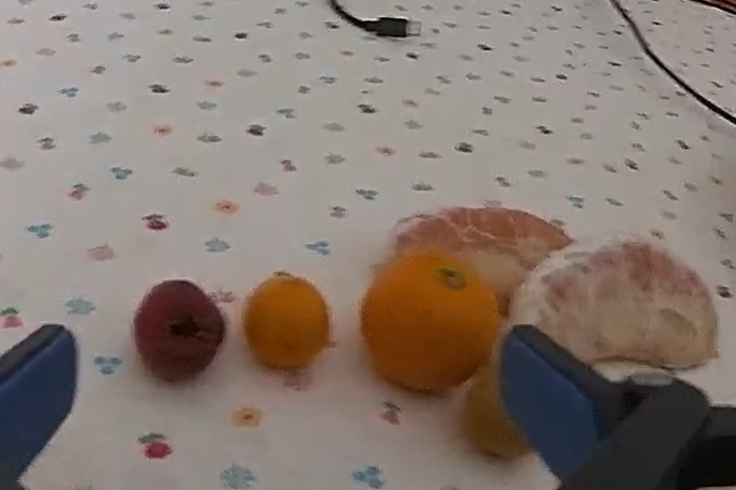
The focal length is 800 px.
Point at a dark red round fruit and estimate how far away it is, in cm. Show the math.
Location: (180, 324)
Edge pixels: (144, 363), (210, 296)
Span in the image = sqrt((210 - 144)^2 + (363 - 296)^2) = 94 px
Real span ≈ 2.4 cm
Distance from the camera = focal length * real span / span in the image = 800 * 2.4 / 94 = 20.4 cm
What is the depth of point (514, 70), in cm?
42.1
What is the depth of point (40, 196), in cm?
25.6
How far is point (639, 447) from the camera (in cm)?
7.8
